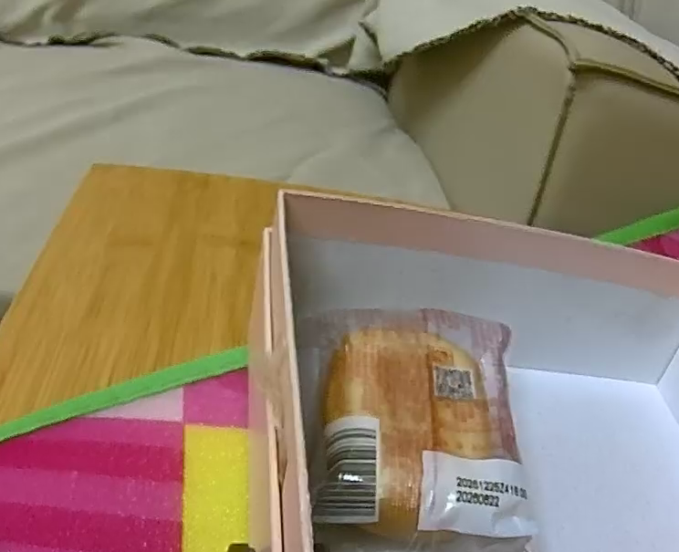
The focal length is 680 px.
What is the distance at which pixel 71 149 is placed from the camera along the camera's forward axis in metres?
0.555

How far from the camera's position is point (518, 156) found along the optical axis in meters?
0.486

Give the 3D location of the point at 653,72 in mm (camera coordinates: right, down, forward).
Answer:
(213, -145, 417)

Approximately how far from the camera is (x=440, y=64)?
0.671 m

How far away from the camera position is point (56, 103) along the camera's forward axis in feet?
2.066

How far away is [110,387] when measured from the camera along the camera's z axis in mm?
227

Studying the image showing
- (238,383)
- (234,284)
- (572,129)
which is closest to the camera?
(238,383)

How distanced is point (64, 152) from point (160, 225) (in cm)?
25.5

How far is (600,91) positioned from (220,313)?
0.288 m

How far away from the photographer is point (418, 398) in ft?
0.661

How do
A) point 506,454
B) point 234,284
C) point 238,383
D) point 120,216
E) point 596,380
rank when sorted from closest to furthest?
1. point 506,454
2. point 238,383
3. point 596,380
4. point 234,284
5. point 120,216

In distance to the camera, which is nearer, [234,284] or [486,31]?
[234,284]

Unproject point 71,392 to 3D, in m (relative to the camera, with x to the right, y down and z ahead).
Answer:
(-0.096, 0.040, 0.230)

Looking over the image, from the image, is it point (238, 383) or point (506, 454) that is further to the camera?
point (238, 383)

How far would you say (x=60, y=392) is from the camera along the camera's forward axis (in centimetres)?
22.9

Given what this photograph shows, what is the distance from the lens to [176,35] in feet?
2.968

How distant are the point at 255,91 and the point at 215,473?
0.629 meters

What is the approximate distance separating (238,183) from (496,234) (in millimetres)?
206

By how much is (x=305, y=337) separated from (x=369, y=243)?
3.9 cm

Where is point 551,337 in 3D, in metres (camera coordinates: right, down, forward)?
(0.082, 0.022, 0.256)

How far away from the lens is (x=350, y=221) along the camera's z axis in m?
0.230

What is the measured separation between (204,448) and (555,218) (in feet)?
1.070

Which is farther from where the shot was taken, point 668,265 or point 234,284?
point 234,284
